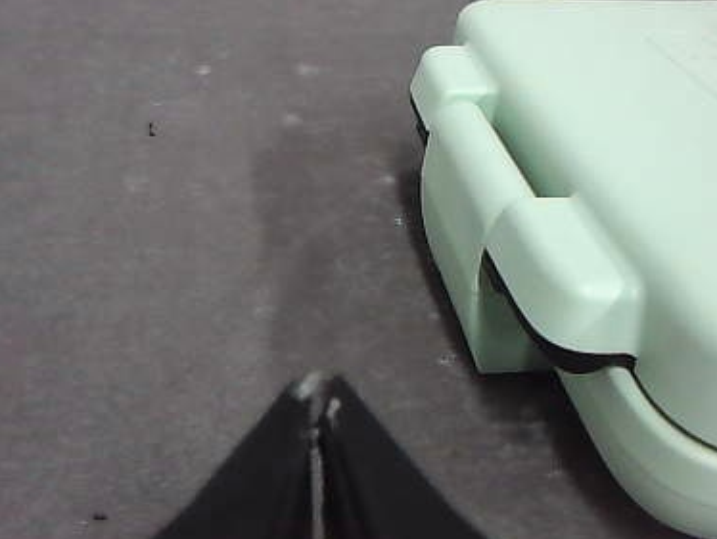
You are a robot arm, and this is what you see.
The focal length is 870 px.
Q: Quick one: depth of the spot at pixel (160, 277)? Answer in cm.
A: 34.7 cm
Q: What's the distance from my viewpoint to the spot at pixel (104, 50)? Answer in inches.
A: 21.0 in
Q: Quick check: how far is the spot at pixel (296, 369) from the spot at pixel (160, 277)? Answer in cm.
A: 7.5 cm
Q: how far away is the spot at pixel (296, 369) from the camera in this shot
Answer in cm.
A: 31.2 cm
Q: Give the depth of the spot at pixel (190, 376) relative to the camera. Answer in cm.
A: 30.3 cm
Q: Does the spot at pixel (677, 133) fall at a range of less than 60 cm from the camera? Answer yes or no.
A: yes
